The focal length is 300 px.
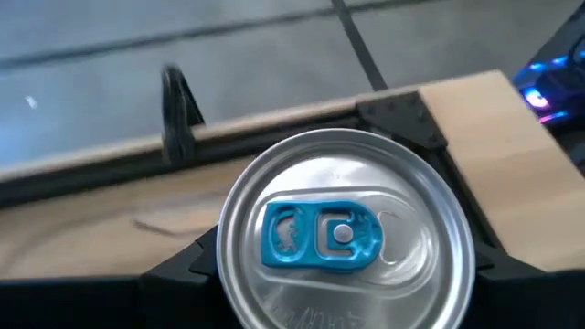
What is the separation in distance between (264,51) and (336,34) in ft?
1.334

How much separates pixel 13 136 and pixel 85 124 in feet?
0.977

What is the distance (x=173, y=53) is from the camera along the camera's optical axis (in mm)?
1523

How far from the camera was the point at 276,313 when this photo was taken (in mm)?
63

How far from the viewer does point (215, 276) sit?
6.1 centimetres

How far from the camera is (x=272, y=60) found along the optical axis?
150.4 cm

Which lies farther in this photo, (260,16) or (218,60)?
(260,16)

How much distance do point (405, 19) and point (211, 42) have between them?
108.8 centimetres

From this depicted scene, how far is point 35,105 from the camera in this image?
1355 mm

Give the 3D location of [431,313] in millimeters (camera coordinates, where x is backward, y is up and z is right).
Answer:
(-62, -31, 28)

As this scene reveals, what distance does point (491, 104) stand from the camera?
279 mm

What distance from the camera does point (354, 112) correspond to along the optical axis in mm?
266

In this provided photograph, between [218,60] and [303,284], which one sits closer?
[303,284]

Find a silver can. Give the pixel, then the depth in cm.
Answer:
(343,242), 6.6 cm

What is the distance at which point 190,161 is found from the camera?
9.56 inches

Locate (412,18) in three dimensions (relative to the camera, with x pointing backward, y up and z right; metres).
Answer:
(-1.682, 0.836, 0.652)

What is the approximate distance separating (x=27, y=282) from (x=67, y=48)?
1997mm

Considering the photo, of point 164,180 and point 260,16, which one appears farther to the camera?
point 260,16
